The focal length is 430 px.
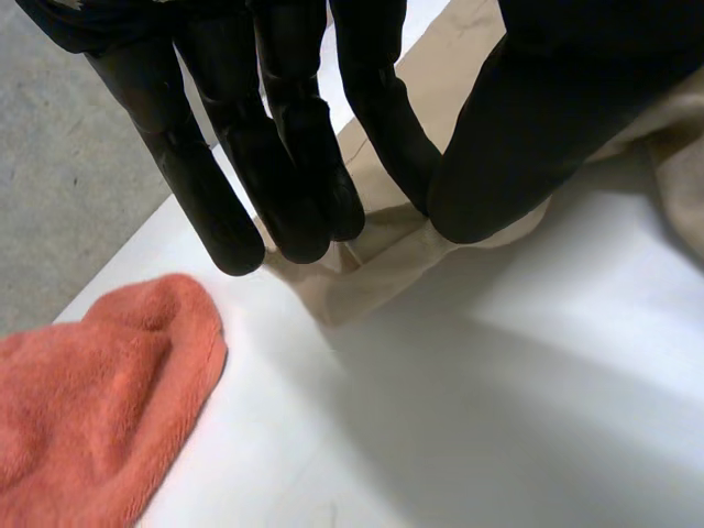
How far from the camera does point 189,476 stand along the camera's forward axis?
0.744 feet

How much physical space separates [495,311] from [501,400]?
1.53 inches

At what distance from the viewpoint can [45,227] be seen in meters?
0.562

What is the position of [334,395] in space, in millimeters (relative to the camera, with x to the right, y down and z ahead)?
(-9, 60, 203)

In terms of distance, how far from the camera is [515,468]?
14.4cm

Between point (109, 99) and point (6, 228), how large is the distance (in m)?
0.210

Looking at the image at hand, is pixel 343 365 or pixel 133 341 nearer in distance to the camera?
pixel 343 365

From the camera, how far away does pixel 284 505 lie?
0.180m

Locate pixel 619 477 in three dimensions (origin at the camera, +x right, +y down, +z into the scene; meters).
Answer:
(0.080, 0.063, 0.128)

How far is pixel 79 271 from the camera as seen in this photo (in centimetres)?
59.6

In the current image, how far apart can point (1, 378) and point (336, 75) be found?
435 millimetres

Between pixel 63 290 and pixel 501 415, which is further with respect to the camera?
pixel 63 290

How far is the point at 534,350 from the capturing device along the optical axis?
0.166 metres

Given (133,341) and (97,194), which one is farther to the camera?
(97,194)

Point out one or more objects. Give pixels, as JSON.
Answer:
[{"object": "khaki cloth", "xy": [374, 265]}]

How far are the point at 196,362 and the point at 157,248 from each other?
28.0 centimetres

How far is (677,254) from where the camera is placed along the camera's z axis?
0.505 ft

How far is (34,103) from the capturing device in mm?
529
